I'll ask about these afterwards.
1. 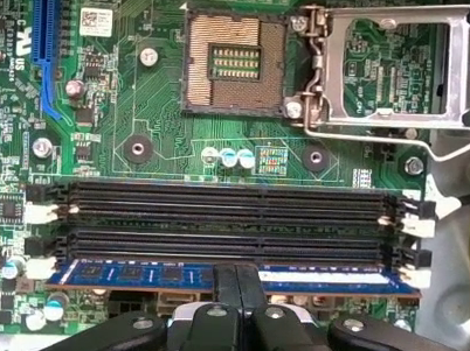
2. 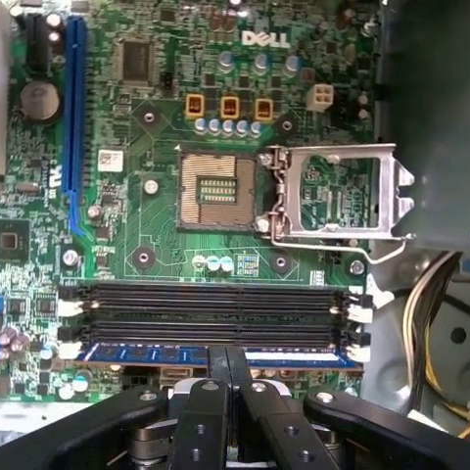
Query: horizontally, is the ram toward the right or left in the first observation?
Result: Left
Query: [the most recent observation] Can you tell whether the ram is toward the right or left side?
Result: Left
